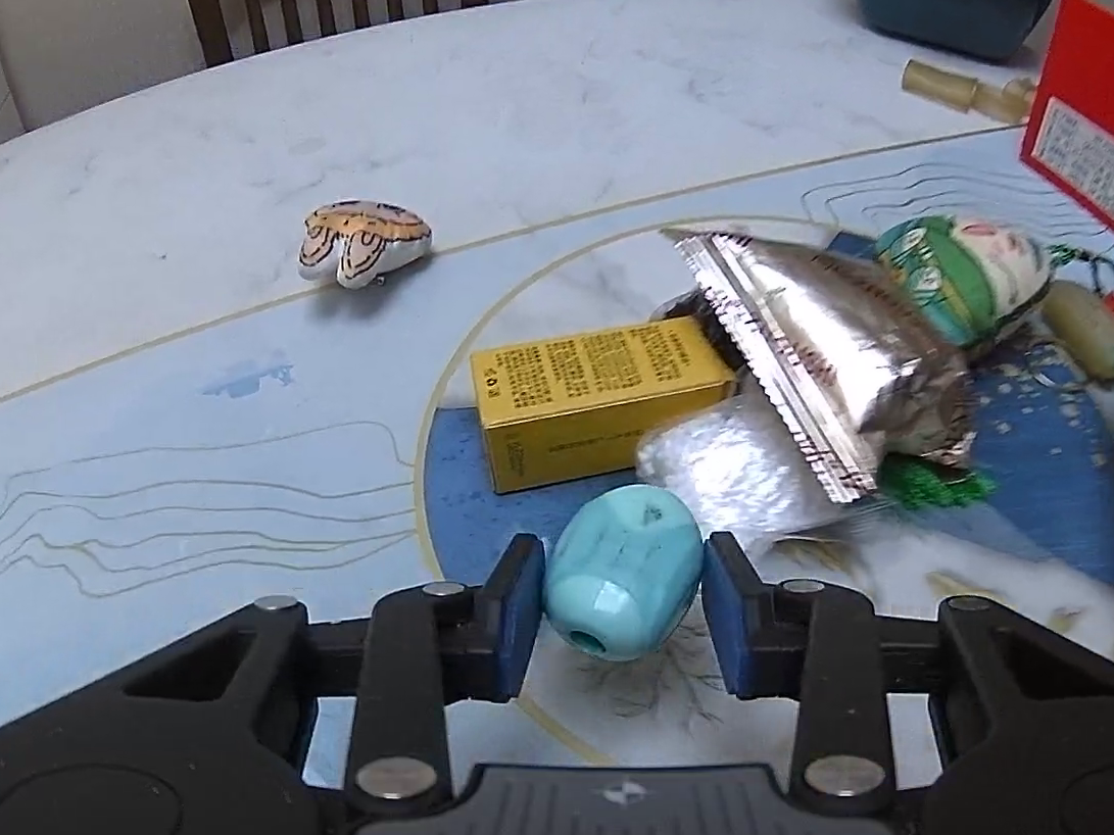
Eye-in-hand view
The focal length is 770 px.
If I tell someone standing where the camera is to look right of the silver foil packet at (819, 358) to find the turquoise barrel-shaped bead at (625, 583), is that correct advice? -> no
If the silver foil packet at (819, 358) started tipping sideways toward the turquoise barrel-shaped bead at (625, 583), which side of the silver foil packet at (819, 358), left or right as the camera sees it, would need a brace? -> left
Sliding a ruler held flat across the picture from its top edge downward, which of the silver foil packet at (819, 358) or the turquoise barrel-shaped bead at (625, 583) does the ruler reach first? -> the silver foil packet
